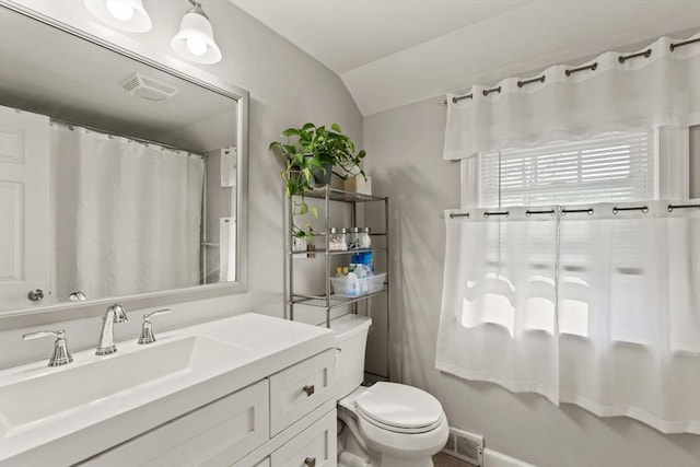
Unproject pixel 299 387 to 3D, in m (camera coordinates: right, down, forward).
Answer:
(-0.16, 0.49, 1.05)

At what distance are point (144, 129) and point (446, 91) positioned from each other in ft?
5.29

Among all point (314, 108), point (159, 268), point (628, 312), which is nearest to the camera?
point (159, 268)

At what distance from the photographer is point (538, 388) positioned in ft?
5.39

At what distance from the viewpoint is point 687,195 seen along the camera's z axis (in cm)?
136

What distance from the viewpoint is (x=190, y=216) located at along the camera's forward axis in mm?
1331

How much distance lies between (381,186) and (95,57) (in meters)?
1.59

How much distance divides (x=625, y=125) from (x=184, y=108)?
1.91m

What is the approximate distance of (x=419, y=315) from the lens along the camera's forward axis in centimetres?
209

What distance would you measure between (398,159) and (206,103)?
4.02 ft

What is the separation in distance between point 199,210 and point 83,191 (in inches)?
15.3

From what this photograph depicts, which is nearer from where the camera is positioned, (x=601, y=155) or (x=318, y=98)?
(x=601, y=155)

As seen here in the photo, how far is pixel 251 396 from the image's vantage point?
2.94 feet

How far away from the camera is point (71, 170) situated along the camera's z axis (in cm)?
102

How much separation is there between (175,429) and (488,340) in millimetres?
1554

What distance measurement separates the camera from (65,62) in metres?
1.02

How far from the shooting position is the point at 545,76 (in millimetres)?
1638

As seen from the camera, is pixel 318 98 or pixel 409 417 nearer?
pixel 409 417

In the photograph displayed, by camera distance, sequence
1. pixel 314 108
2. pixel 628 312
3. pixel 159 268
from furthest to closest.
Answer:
pixel 314 108 → pixel 628 312 → pixel 159 268

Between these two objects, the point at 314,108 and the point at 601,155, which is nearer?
the point at 601,155

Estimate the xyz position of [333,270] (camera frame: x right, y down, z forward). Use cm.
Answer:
(-11, 23, 203)

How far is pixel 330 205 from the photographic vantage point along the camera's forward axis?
2066mm

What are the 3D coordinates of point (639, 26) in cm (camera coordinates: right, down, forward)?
(127, -91, 144)
